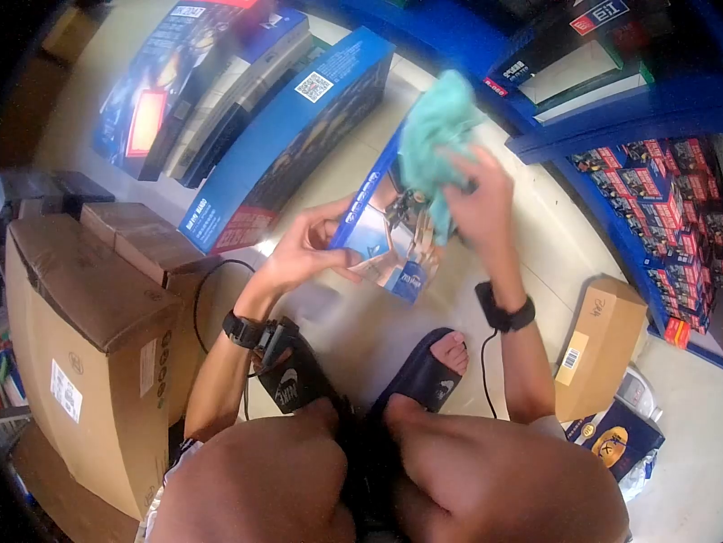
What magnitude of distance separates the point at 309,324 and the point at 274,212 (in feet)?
0.712

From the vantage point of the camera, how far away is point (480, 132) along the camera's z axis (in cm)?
44.4

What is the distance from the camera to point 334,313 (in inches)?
20.28

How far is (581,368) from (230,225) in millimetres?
774

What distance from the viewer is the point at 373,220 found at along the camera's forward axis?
1.068 ft

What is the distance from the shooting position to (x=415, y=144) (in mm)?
298

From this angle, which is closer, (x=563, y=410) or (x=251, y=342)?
(x=251, y=342)

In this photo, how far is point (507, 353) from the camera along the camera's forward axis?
0.337 meters

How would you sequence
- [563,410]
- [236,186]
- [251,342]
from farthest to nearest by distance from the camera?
1. [563,410]
2. [251,342]
3. [236,186]

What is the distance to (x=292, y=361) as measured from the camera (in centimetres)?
47.8

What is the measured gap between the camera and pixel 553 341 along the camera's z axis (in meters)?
0.549

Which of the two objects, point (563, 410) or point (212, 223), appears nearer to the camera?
point (212, 223)

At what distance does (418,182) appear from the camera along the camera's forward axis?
0.329 m

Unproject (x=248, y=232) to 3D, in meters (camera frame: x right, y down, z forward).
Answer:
(-0.177, -0.061, 0.405)

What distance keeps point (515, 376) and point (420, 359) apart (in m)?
0.210

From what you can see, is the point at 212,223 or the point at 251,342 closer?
the point at 212,223

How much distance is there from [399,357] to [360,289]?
0.513ft

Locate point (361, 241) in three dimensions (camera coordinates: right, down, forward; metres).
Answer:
(0.000, -0.035, 0.324)

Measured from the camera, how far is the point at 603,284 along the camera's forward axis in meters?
0.471

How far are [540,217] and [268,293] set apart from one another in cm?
54.3

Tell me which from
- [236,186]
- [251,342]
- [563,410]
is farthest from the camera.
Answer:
[563,410]

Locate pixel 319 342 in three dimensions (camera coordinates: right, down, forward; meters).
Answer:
(-0.083, 0.136, 0.525)

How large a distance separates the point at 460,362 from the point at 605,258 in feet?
1.639
